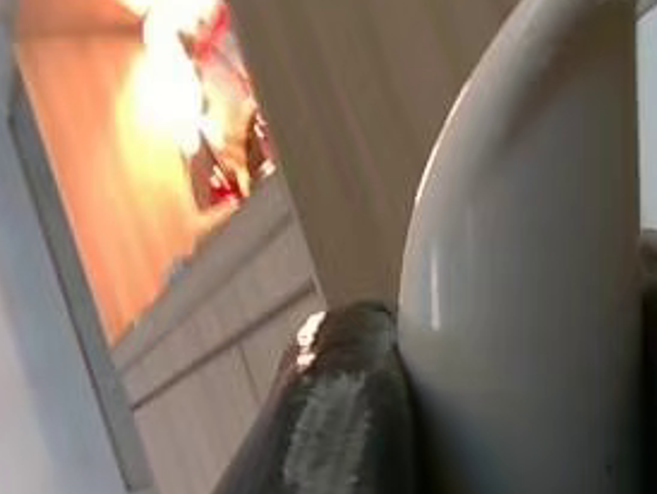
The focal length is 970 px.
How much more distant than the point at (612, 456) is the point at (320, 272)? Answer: approx. 39.3 inches
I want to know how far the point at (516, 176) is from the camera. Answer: approx. 2.8 inches
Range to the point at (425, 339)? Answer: approx. 3.0 inches
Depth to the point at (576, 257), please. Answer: approx. 2.8 inches
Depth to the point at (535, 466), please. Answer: approx. 2.9 inches
